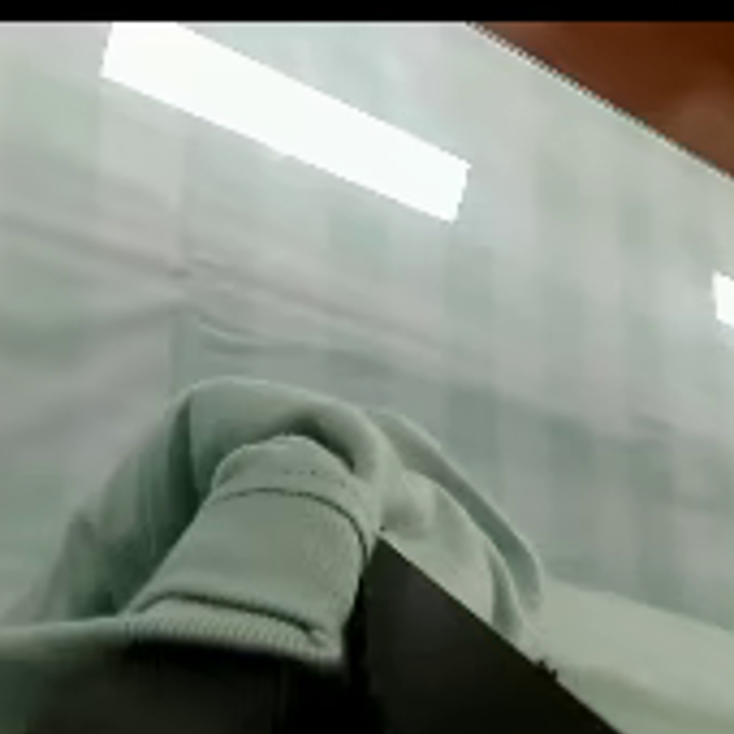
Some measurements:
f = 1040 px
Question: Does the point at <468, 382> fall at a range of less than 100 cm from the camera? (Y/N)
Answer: Y

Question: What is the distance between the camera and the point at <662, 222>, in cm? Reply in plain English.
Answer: Looking through the camera, the point at <662, 222> is about 68.7 cm away.

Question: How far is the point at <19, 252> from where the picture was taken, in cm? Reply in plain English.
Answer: In camera coordinates, the point at <19, 252> has a depth of 38.0 cm.

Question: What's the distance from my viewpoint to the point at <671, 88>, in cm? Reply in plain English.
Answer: The estimated depth of the point at <671, 88> from the camera is 65.8 cm.

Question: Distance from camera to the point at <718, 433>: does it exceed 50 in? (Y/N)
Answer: N

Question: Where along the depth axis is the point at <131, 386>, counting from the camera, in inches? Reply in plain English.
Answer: The depth of the point at <131, 386> is 15.7 in.

